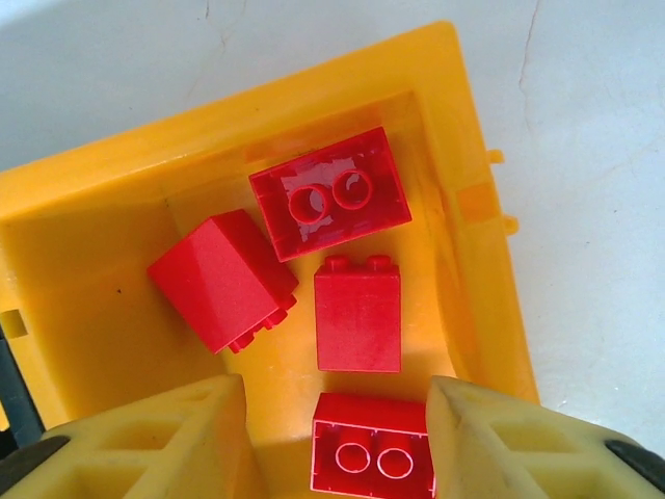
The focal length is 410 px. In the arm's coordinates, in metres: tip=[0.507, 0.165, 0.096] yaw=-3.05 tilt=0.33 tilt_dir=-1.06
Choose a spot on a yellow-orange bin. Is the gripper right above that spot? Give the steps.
Yellow-orange bin: pixel (95, 239)
Going straight down, the gripper lands at: (357, 318)
Gap right in the image ≈ -0.076 m
Gap up in the image ≈ 0.031 m
Image right, in the arm's axes = (cos(yaw), sin(yaw)) = (cos(-3.05), sin(-3.05)) = (-0.996, -0.091)
Image up, in the arm's axes = (-sin(yaw), cos(yaw)) = (0.091, -0.996)
Move = gap right * image right + gap up * image up = -0.076 * (-0.996, -0.091) + 0.031 * (0.091, -0.996) = (0.079, -0.024) m
New position = tip + move = (0.507, 0.165) + (0.079, -0.024) = (0.586, 0.141) m
Length of the move = sqrt(0.079^2 + (-0.024)^2) = 0.083 m
Lined up (within 0.02 m)? 0.083 >= 0.02, so no
